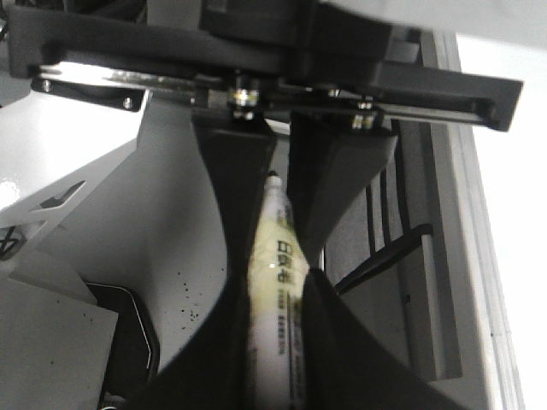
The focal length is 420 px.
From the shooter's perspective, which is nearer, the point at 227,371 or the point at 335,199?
the point at 227,371

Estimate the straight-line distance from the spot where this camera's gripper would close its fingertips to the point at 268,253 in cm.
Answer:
1.7

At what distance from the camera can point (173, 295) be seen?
1.096 metres

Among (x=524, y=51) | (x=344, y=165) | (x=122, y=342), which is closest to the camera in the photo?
(x=344, y=165)

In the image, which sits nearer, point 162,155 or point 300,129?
point 300,129

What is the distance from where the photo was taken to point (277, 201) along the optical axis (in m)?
0.148

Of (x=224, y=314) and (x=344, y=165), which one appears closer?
(x=224, y=314)

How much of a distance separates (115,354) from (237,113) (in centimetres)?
90.3

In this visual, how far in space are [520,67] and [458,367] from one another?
0.825 ft

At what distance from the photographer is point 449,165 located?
33.2cm

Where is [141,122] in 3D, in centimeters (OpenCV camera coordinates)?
(-12.5, -6.8, 38.6)

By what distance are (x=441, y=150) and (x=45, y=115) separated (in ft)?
1.140

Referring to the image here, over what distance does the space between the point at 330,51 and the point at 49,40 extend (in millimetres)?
69

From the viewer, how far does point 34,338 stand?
0.566 meters

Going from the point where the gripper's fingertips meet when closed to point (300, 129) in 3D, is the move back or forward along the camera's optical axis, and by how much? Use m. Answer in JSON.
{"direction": "forward", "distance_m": 0.031}

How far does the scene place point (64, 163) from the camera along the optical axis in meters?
0.376

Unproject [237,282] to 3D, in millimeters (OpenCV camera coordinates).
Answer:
(-10, 23, 110)

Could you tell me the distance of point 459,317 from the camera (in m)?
0.297

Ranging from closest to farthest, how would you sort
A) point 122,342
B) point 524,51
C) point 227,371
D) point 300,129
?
point 227,371
point 300,129
point 524,51
point 122,342

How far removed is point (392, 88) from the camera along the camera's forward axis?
0.402 feet

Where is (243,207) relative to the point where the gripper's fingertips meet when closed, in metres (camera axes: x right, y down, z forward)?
(-0.011, -0.028, 0.009)

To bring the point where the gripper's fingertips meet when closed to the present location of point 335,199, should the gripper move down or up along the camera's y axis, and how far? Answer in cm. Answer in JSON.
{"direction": "up", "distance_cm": 3.1}

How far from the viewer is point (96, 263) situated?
1088 millimetres

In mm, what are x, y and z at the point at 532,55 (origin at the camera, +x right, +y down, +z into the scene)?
(209, -116, 345)

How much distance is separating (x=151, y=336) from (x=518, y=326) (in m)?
0.857

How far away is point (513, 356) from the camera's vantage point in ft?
0.842

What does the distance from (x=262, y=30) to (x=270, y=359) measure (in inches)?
2.95
